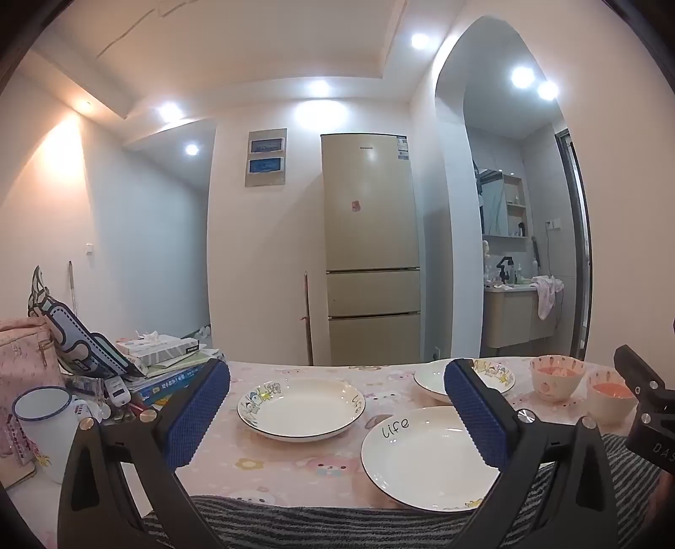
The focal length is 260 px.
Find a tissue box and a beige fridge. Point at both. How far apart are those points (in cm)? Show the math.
Tissue box: at (148, 351), depth ≈ 44.1 cm
Beige fridge: at (369, 205), depth ≈ 138.6 cm
Gap in the image plane ≈ 83.2 cm
Depth gap = 138.6 - 44.1 = 94.5 cm
Distance = √(gap in the image plane² + depth gap²) = √(83.2² + 94.5²) = 125.9 cm
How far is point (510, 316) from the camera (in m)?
1.514
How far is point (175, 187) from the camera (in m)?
2.975
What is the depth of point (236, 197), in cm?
184.4
